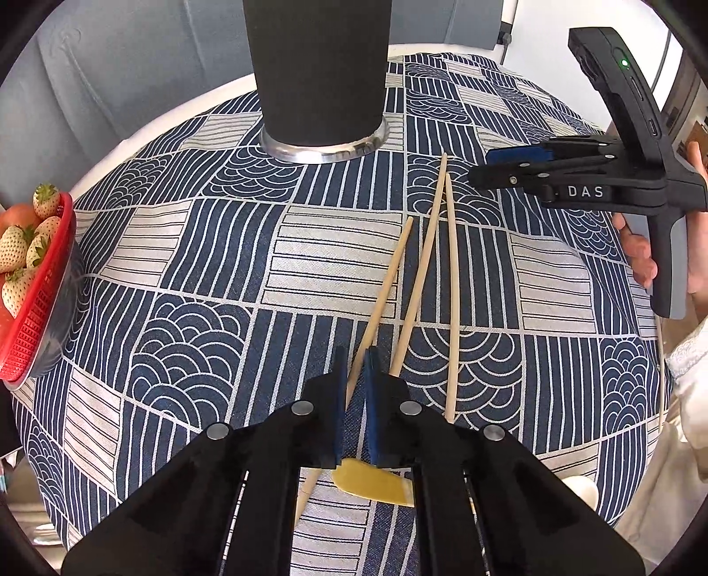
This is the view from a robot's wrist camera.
Estimate depth: the long chopstick @ x=423, y=262. Answer in mm. Digits only.
=> 150
Camera distance of the blue-and-white patterned tablecloth @ x=213, y=248 in mm? Digits only.
=> 158
Quick one: depth of the straighter chopstick @ x=454, y=310 in mm? Digits only.
=> 138
I want to know how far the tall black holder @ x=319, y=67 is from the camera. Answer in mm. Digits only.
=> 130
I'd like to know which is nearer the camera: the spot at x=234, y=459 or the spot at x=556, y=387.
=> spot at x=234, y=459
As seen in the photo, which lies farther from the camera: the spot at x=505, y=433 or the spot at x=543, y=356?
=> spot at x=543, y=356
